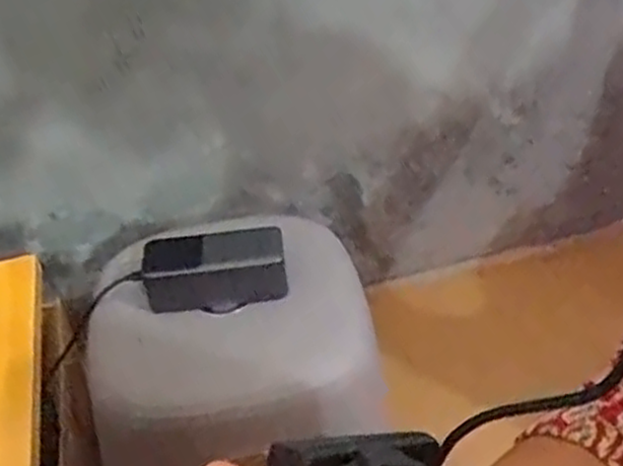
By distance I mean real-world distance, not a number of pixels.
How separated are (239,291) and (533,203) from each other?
1.896 feet

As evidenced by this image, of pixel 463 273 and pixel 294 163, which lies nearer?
pixel 294 163

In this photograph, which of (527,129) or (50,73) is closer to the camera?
(50,73)

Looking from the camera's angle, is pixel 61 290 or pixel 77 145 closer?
pixel 77 145

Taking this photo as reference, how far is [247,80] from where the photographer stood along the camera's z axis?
0.957 meters

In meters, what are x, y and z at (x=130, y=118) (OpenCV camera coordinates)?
(-0.207, -0.131, 0.904)

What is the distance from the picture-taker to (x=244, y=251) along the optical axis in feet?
2.425

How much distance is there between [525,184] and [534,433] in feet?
2.640

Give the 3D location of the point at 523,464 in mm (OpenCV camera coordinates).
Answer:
(94, 103, 354)

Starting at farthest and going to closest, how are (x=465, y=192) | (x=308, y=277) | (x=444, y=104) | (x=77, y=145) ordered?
(x=465, y=192) → (x=444, y=104) → (x=77, y=145) → (x=308, y=277)

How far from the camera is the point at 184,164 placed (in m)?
1.016

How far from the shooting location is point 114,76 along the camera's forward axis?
32.77 inches

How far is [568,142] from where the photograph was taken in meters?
1.107

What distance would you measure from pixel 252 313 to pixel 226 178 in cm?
36.6

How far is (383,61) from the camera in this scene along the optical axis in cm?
96.4

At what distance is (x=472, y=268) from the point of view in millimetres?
1201

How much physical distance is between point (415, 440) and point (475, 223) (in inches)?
33.20

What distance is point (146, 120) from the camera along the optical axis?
92.3cm

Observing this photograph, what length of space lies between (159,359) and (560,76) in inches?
25.58

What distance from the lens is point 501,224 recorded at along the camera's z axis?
116.9 cm

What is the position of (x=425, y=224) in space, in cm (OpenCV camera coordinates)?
(16.4, -1.2, 114.5)

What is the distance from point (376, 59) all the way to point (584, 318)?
55.7cm

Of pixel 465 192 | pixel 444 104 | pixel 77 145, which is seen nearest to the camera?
pixel 77 145
